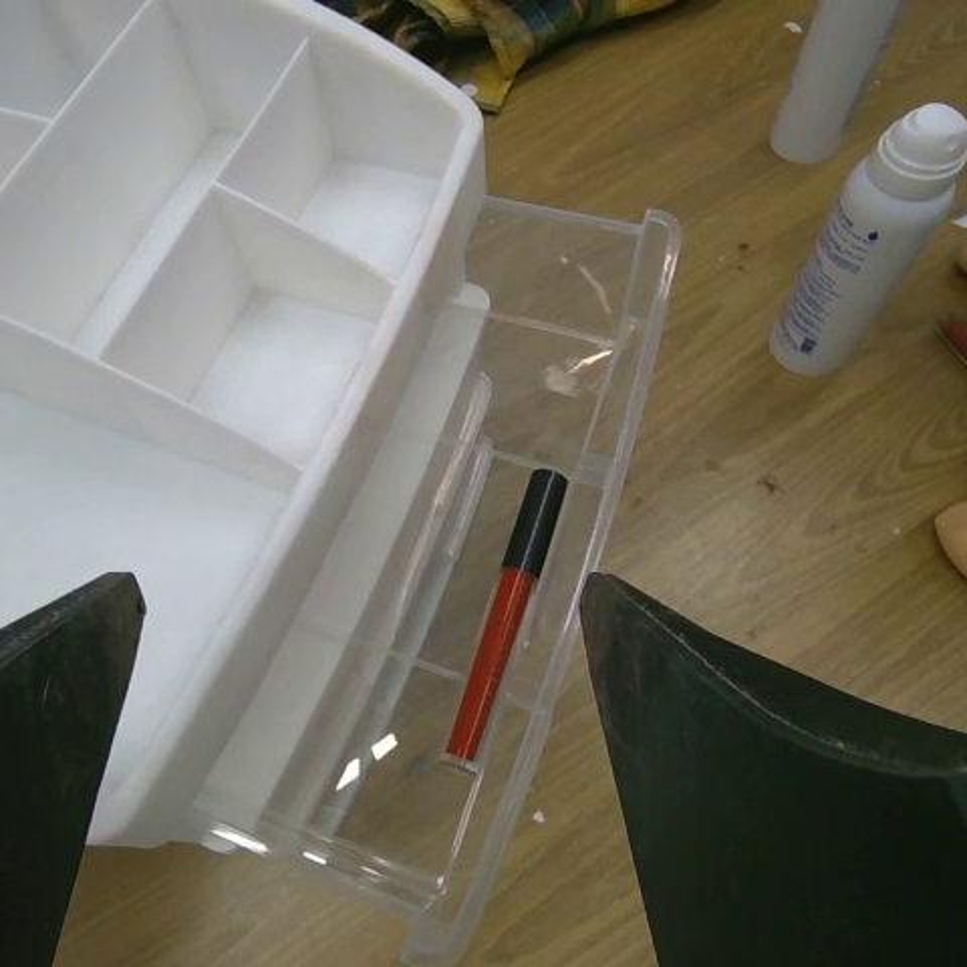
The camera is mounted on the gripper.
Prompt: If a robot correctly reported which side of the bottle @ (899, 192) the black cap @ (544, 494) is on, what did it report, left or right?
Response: left

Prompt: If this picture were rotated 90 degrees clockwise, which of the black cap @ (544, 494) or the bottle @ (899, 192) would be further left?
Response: the black cap

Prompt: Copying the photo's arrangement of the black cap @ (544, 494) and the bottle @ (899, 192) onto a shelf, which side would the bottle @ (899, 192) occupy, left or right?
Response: right

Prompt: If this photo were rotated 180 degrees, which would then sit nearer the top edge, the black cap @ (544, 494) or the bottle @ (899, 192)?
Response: the black cap

